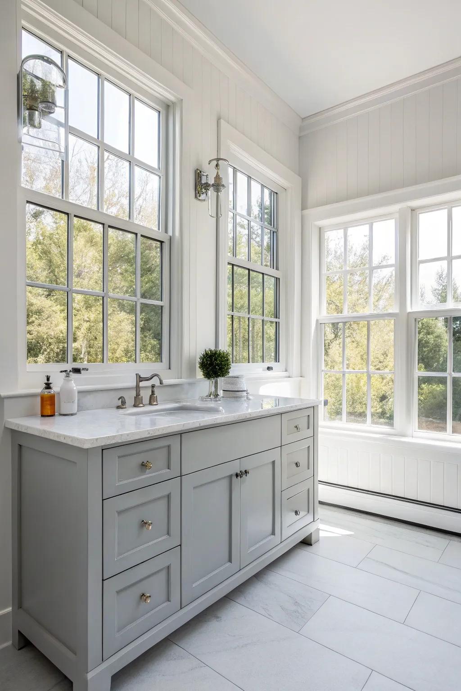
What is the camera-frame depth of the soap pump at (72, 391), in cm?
177.6
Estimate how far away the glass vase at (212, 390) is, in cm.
248.6
